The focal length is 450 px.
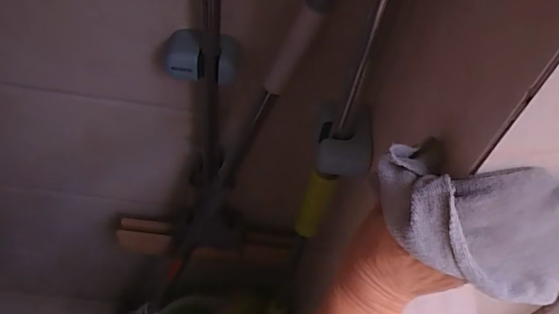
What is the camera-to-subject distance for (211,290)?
4.237 ft

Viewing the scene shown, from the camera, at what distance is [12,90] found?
2.504 ft

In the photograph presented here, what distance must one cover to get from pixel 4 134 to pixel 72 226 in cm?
32.8

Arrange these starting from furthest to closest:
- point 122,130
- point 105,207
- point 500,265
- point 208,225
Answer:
point 105,207
point 208,225
point 122,130
point 500,265

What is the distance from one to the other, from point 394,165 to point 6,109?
0.770 meters

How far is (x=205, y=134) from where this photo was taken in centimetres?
78.8

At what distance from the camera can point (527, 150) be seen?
243 millimetres

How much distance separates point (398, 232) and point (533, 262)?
0.280 ft

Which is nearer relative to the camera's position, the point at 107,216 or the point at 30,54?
the point at 30,54

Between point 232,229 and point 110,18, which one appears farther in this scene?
point 232,229

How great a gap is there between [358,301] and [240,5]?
1.519ft

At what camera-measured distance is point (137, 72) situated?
2.279ft

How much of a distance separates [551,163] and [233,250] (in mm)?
786

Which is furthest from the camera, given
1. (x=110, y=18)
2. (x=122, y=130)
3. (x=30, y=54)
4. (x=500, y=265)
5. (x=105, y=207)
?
(x=105, y=207)

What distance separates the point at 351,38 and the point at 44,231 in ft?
3.110

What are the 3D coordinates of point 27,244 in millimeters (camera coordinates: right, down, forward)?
(-699, 241, 1245)

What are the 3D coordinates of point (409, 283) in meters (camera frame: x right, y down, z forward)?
(0.088, 0.086, 0.305)

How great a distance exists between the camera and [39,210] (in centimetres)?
105.8

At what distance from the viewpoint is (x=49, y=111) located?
794mm

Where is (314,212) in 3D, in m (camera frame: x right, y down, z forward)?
(0.048, 0.076, 0.617)

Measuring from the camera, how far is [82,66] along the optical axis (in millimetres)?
696

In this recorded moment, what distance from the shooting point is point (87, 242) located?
1.165 m

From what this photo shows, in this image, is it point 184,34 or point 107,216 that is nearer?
point 184,34
